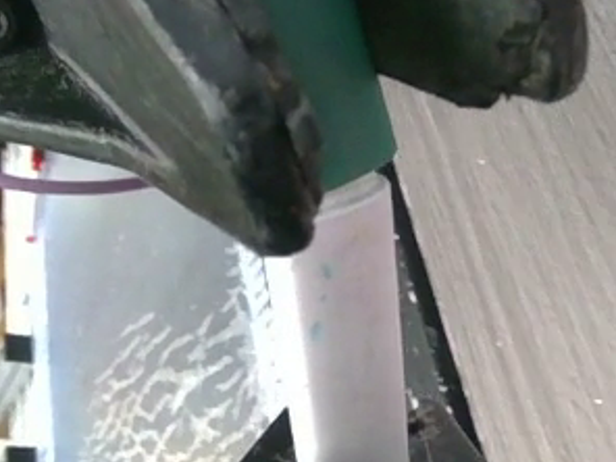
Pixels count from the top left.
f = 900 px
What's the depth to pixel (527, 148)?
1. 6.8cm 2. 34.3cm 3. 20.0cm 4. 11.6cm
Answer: 2.
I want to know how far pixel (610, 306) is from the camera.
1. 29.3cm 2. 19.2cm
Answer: 1.
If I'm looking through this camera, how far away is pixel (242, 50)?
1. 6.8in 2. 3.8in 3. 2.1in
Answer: 3.
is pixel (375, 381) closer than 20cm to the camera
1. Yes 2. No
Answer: 1.
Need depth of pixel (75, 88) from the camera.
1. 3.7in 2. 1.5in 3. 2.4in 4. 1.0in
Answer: 1.
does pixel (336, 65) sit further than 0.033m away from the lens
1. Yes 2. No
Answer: 1.
